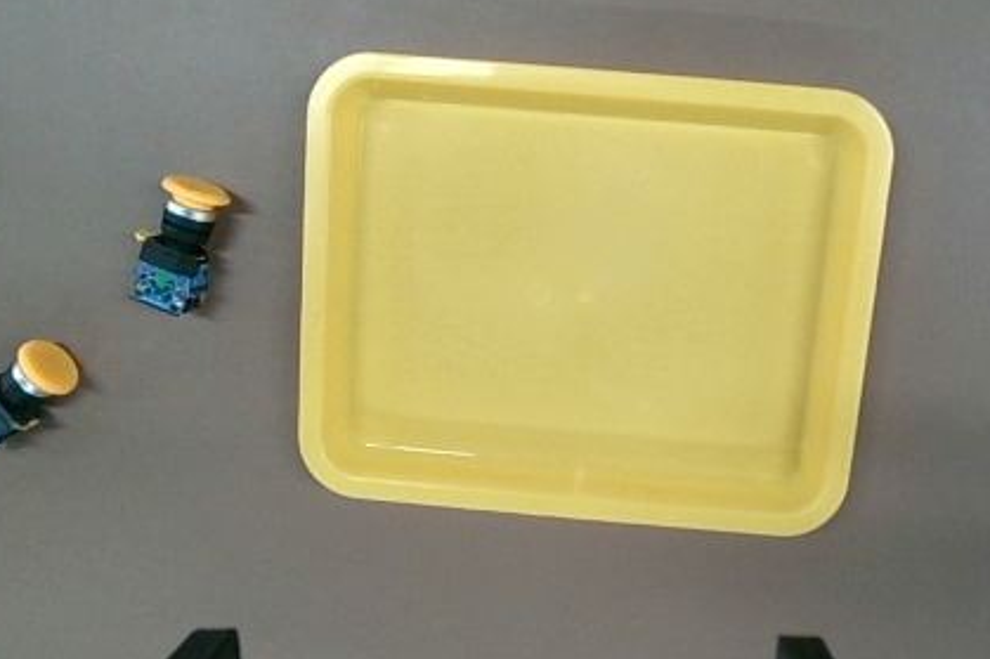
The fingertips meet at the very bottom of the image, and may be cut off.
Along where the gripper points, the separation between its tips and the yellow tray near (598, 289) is 40.6 centimeters.
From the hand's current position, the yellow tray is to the right.
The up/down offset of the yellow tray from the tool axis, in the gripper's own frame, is 3.5 centimeters up.
